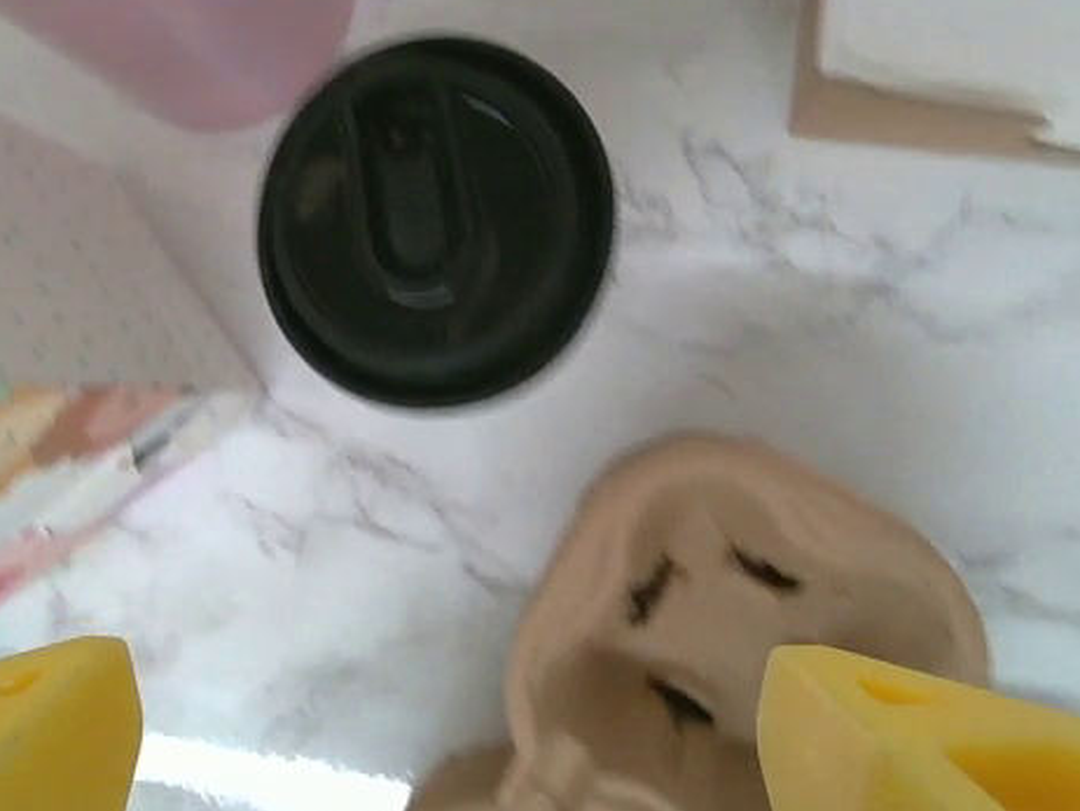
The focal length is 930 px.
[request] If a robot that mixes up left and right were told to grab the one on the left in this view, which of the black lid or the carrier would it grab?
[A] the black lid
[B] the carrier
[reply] B
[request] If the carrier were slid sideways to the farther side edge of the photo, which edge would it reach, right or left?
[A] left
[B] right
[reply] A
